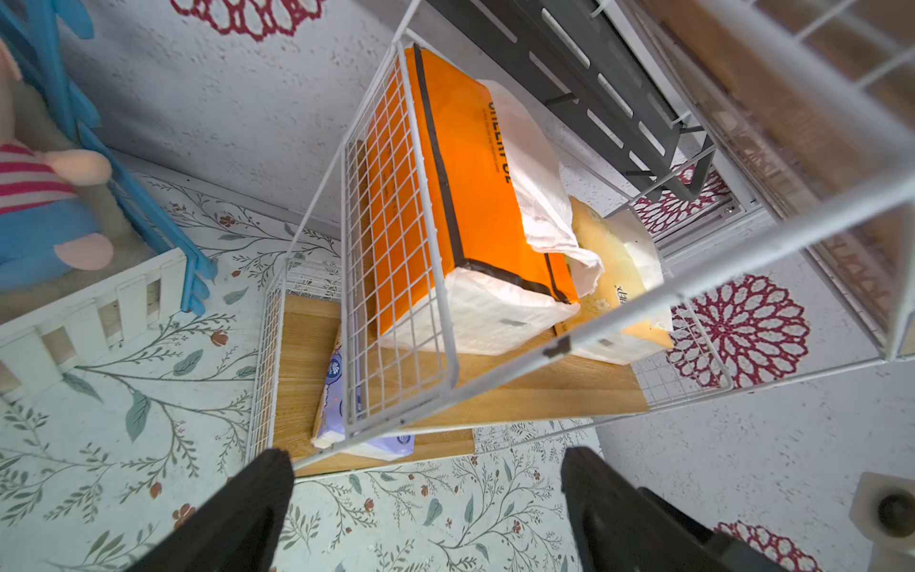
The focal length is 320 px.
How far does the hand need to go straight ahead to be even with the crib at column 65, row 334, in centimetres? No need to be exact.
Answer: 12 centimetres
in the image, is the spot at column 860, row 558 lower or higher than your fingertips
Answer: lower
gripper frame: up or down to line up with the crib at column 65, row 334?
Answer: down
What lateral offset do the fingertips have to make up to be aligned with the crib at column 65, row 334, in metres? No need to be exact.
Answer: left: 0.26 metres
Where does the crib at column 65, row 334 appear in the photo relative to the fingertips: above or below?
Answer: above
